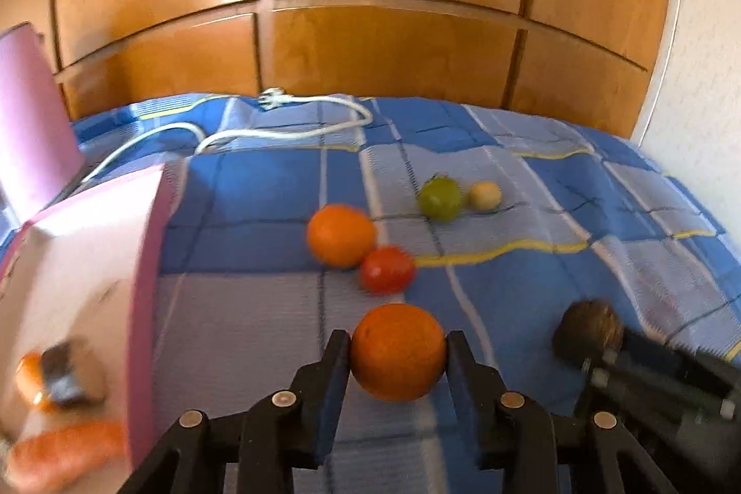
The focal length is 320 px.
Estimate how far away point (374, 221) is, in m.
0.23
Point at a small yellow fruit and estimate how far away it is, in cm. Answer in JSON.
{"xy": [486, 195], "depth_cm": 23.8}
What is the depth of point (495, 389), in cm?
8.3
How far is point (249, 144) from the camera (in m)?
0.27
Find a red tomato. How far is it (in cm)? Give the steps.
Position in the image: (386, 271)
Edge pixels: (360, 269), (415, 269)
Apparent size = 415 - 360 = 55 px
True size ~ 3.0 cm
Depth = focal length * true size / apparent size = 320 * 3.0 / 55 = 17.5 cm
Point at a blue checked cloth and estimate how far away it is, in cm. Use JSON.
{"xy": [589, 220], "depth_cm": 24.2}
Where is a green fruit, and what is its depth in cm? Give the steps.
Position in the image: (440, 195)
Edge pixels: (425, 183), (457, 215)
Apparent size = sqrt((457 - 425)**2 + (215 - 183)**2) = 45 px
True size ~ 3.3 cm
Depth = focal length * true size / apparent size = 320 * 3.3 / 45 = 23.5 cm
